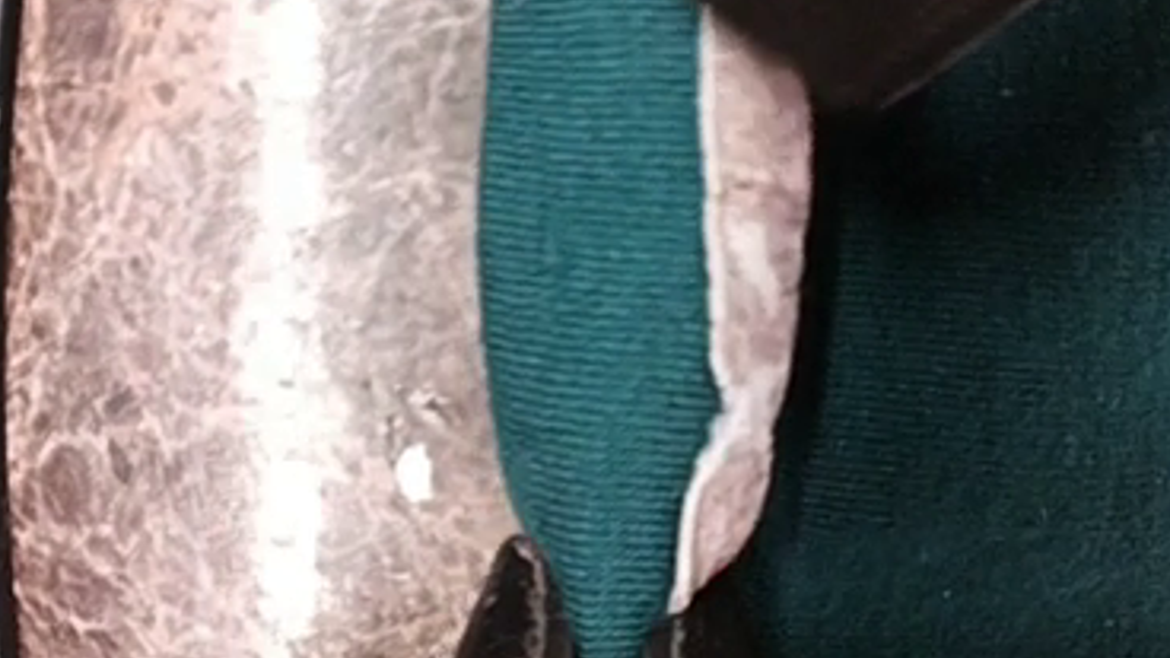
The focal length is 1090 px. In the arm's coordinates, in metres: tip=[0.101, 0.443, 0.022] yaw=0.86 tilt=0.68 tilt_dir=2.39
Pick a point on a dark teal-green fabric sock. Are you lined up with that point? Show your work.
Dark teal-green fabric sock: at (1130, 421)
Going straight down, the gripper lands at: (609, 596)
Gap right in the image ≈ 0.048 m
Gap up in the image ≈ 0.012 m
Image right, in the arm's axes = (cos(yaw), sin(yaw)) = (cos(0.86), sin(0.86)) = (0.652, 0.758)
Image up, in the arm's axes = (-sin(yaw), cos(yaw)) = (-0.758, 0.652)
Move = gap right × image right + gap up × image up = 0.048 × (0.652, 0.758) + 0.012 × (-0.758, 0.652) = (0.022, 0.044) m
New position = tip + move = (0.101, 0.443) + (0.022, 0.044) = (0.123, 0.487) m
Length of the move = √(0.022² + 0.044²) = 0.049 m
Lined up (within 0.02 m)? 0.049 ≥ 0.02, so no
